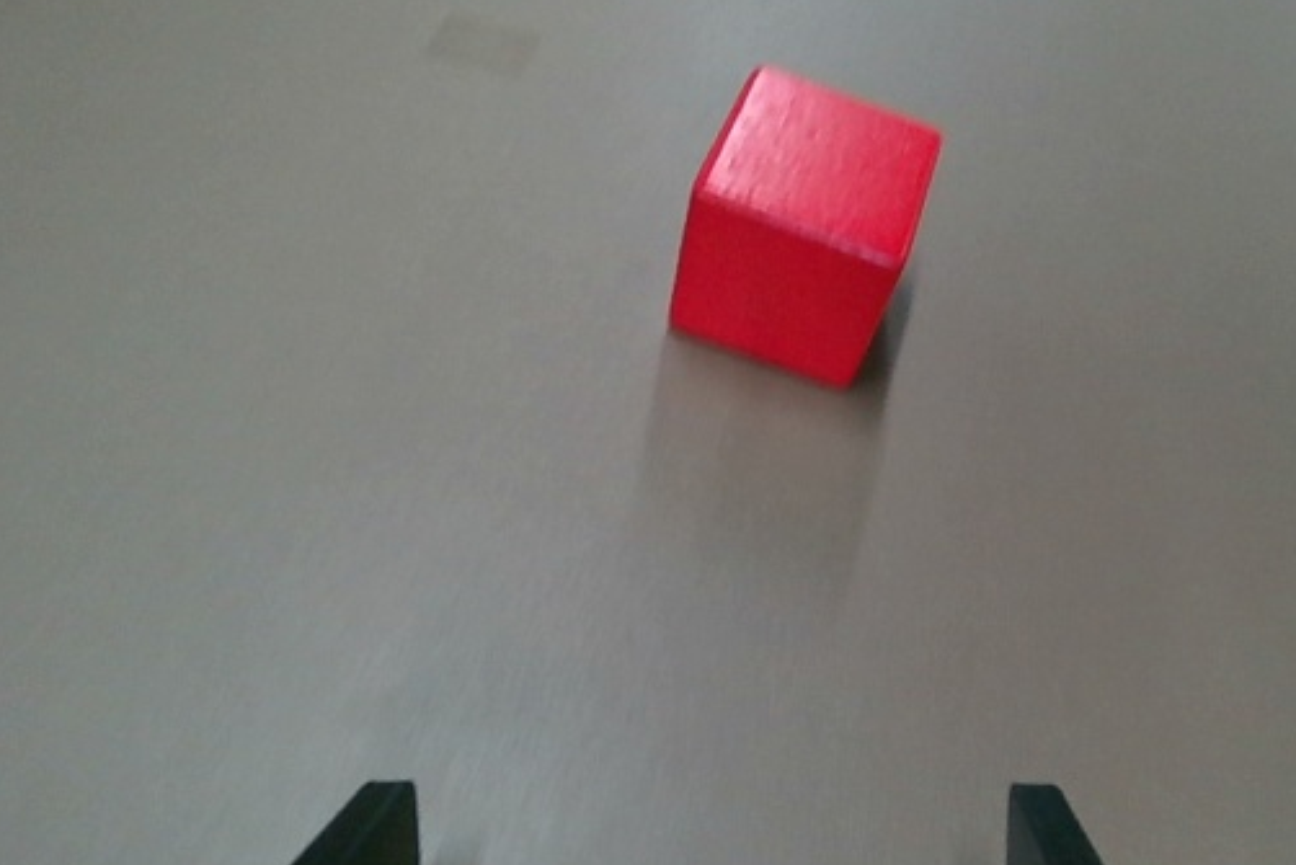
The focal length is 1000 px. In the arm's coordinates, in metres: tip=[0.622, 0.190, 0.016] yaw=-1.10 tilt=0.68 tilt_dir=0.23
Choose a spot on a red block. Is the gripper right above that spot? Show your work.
Red block: pixel (811, 184)
Spot straight below the gripper: (696, 840)
Error right in the picture ≈ 0.017 m
Error up in the picture ≈ 0.131 m
Picture right, in the arm's axes = (cos(yaw), sin(yaw)) = (cos(-1.10), sin(-1.10)) = (0.454, -0.891)
Picture up, in the arm's axes = (-sin(yaw), cos(yaw)) = (0.891, 0.454)
Move = error right · picture right + error up · picture up = 0.017 · (0.454, -0.891) + 0.131 · (0.891, 0.454) = (0.124, 0.044) m
New position = tip + move = (0.622, 0.190) + (0.124, 0.044) = (0.746, 0.234) m
Length of the move = √(0.124² + 0.044²) = 0.132 m
Lined up (within 0.02 m)? 0.132 ≥ 0.02, so no
